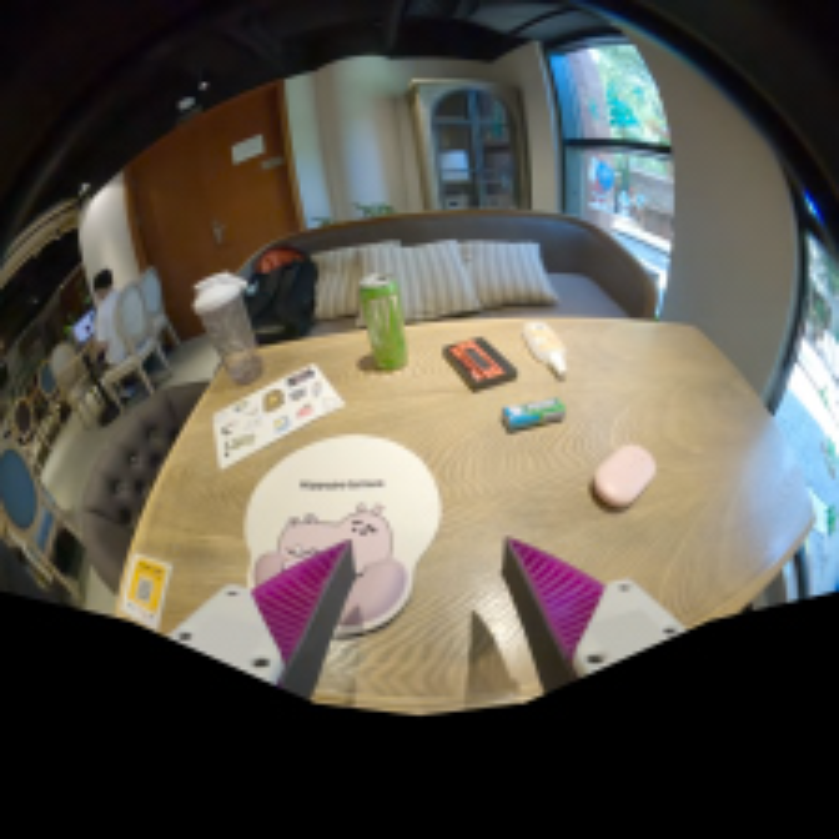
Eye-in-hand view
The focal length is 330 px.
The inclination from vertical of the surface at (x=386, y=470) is 89 deg.
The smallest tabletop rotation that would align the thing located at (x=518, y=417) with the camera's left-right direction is 7 deg.
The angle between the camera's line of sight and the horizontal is 43 deg.
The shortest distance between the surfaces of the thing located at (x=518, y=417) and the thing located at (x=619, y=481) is 0.090 m.
